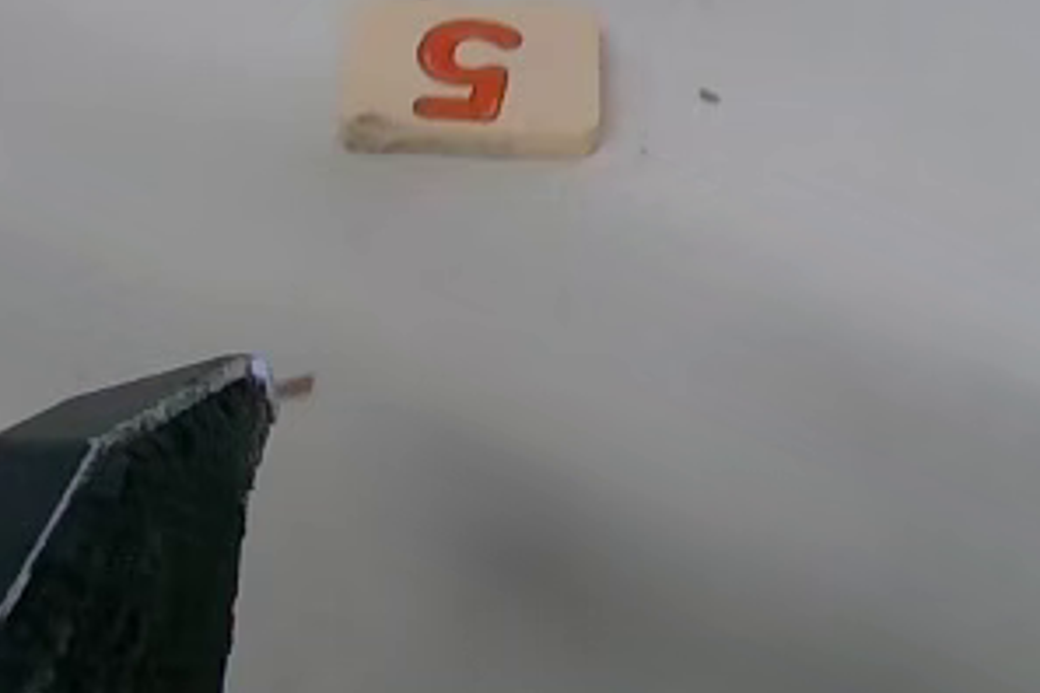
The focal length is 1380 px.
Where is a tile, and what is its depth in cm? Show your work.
Location: (495, 78)
Edges: (345, 73), (600, 81)
Apparent size = √((600 - 345)² + (81 - 73)²) = 255 px
True size ≈ 3.4 cm
Distance from the camera = focal length × true size / apparent size = 1380 × 3.4 / 255 = 18.4 cm
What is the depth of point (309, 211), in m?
0.17
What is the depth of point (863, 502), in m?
0.14
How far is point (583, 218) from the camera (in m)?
0.17
